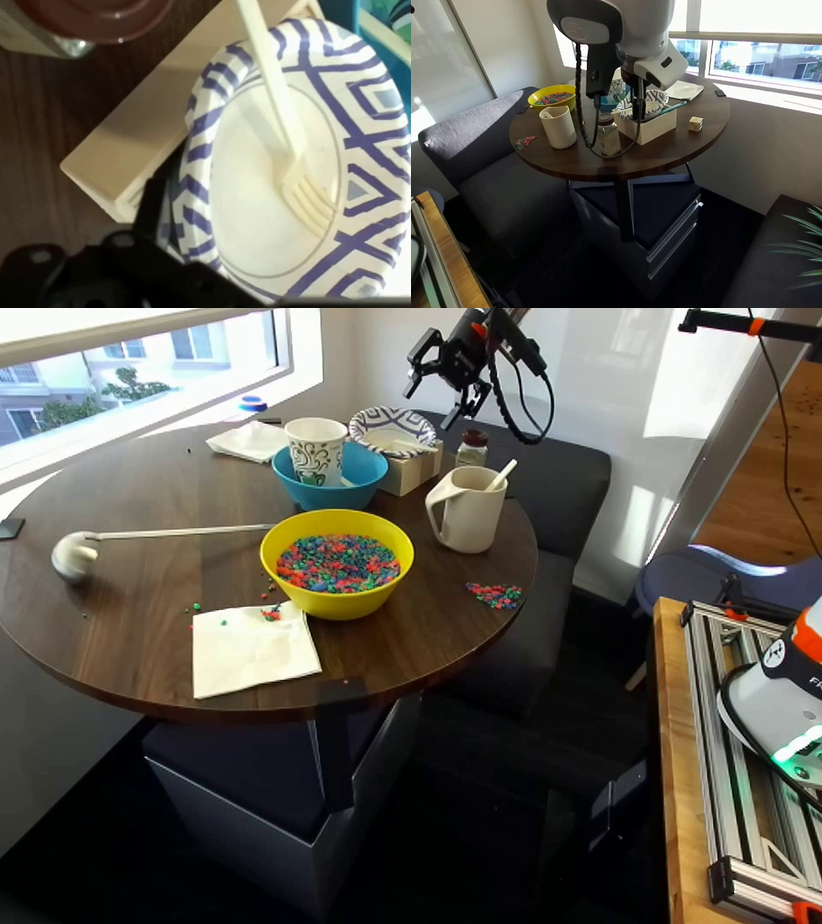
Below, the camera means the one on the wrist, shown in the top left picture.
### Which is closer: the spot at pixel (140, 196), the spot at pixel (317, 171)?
The spot at pixel (140, 196).

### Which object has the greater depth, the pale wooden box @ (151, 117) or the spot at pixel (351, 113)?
The spot at pixel (351, 113).

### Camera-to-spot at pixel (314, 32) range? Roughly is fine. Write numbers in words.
Twenty centimetres.

